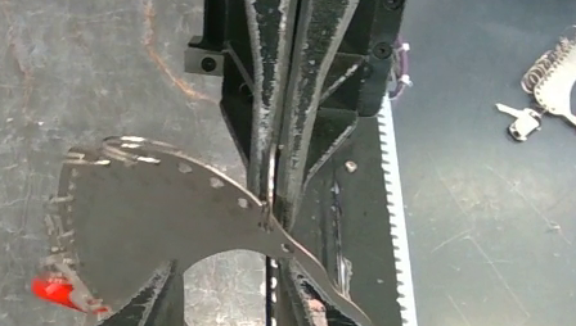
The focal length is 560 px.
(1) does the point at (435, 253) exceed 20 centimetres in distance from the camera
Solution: yes
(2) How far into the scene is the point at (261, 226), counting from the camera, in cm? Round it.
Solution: 15 centimetres
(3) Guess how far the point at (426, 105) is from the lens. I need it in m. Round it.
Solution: 0.60 metres
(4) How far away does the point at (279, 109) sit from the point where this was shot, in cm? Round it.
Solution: 15 centimetres
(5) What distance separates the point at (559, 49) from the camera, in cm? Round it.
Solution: 71 centimetres
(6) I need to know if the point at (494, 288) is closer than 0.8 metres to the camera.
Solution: yes
